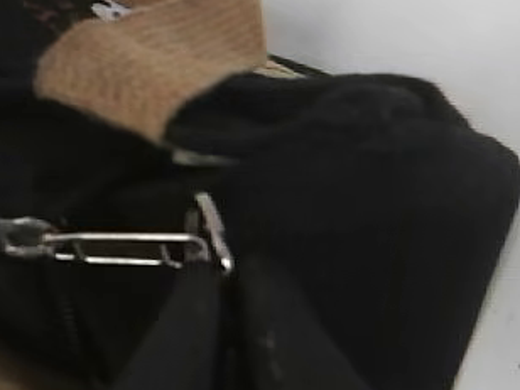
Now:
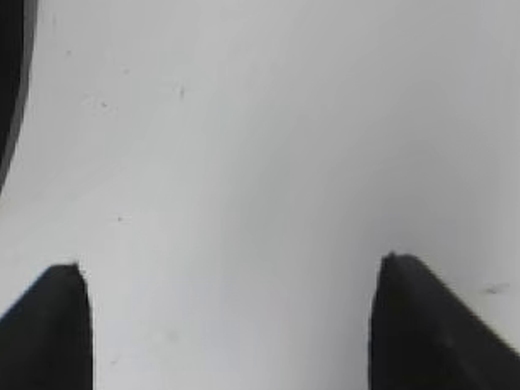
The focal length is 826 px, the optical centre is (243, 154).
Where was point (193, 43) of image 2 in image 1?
out of view
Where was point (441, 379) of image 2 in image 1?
on the gripper
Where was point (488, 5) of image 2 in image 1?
out of view
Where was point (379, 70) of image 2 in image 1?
out of view
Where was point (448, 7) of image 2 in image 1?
out of view
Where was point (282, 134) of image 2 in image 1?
out of view
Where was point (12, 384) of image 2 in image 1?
on the gripper
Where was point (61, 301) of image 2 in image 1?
on the gripper
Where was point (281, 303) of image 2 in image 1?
out of view
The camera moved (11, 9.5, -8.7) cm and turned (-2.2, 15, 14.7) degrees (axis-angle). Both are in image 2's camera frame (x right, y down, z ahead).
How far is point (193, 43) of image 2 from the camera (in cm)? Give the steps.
In image 1: out of view, so can't triangulate
Estimated depth ≈ 38.6 cm
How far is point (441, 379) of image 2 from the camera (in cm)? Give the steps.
In image 1: it moves with the camera, so can't triangulate
Estimated depth ≈ 9.0 cm
